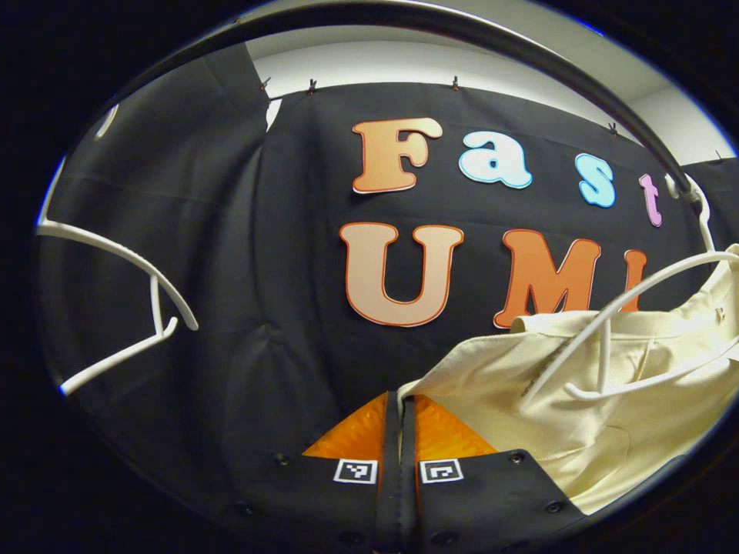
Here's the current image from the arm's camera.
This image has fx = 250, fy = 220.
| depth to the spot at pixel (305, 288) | 0.733 m |
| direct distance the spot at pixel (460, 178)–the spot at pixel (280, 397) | 0.946 m |
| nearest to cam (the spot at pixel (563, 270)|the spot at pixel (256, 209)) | The spot at pixel (563, 270) |
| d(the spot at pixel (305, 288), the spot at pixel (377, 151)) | 0.519 m |
